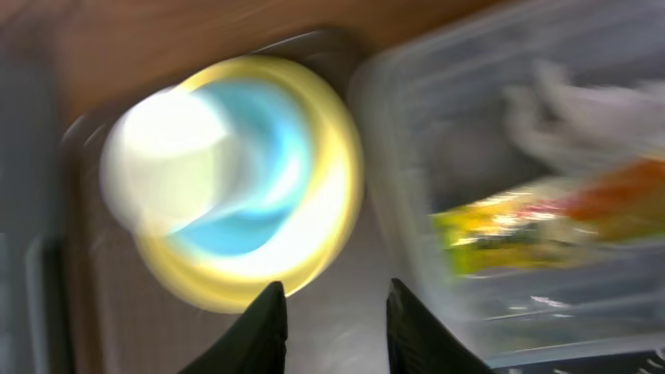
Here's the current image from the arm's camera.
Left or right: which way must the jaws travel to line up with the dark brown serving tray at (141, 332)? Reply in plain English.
To bring the tool in line with the dark brown serving tray at (141, 332), nudge it left.
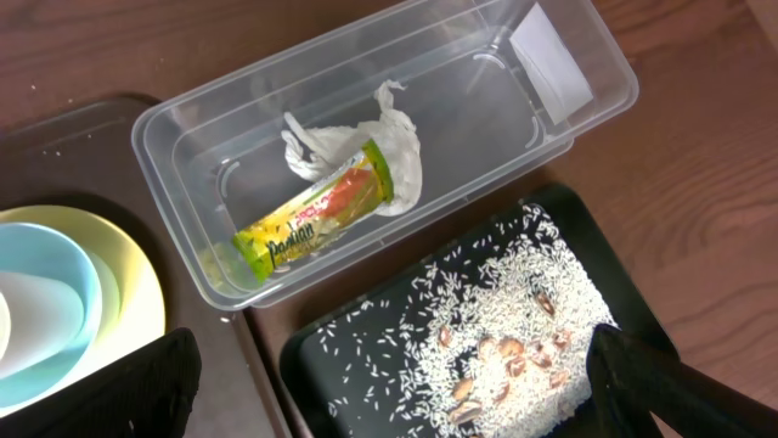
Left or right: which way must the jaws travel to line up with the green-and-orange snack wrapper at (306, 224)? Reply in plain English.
To bring the tool in line with the green-and-orange snack wrapper at (306, 224), nudge it left.
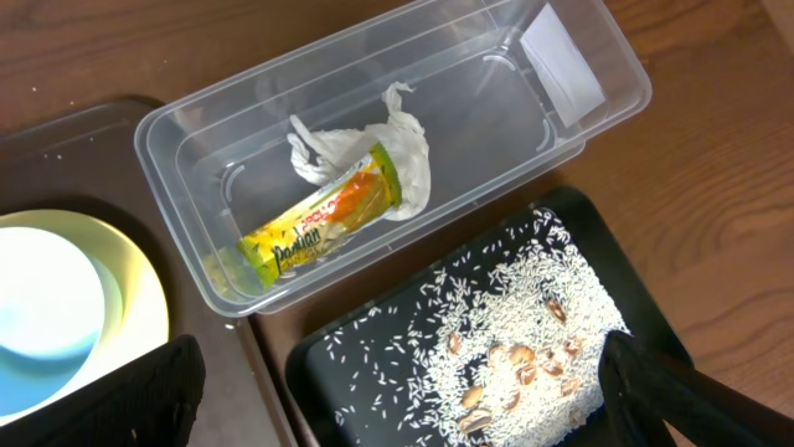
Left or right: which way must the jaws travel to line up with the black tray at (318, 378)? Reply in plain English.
To bring the tool in line with the black tray at (318, 378), nudge it left.
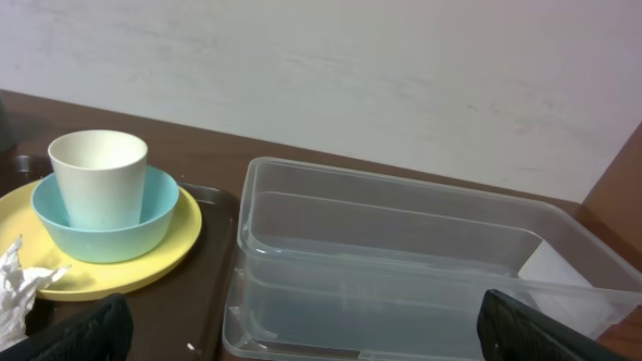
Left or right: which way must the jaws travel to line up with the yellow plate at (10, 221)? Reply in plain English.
To bring the tool in line with the yellow plate at (10, 221), nudge it left.
